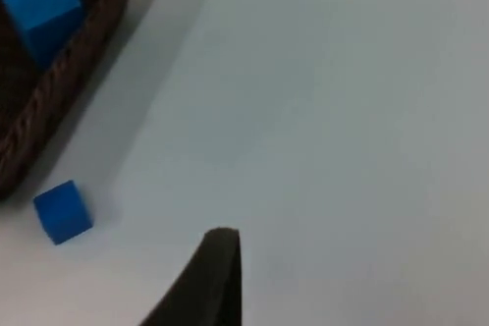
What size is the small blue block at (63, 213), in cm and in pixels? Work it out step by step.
True size ≈ 3.8 cm
Opposite edges: (51, 188), (74, 236)
Apparent size = √((74 - 51)² + (236 - 188)²) = 53 px
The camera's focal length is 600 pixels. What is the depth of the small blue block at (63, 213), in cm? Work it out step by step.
Depth = focal length × true size / apparent size = 600 × 3.8 / 53 = 43.0 cm
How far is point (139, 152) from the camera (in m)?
0.475
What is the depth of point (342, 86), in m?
0.510
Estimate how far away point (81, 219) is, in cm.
42.1
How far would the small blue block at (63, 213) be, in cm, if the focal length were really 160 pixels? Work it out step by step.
Depth = focal length × true size / apparent size = 160 × 3.8 / 53 = 11.5 cm
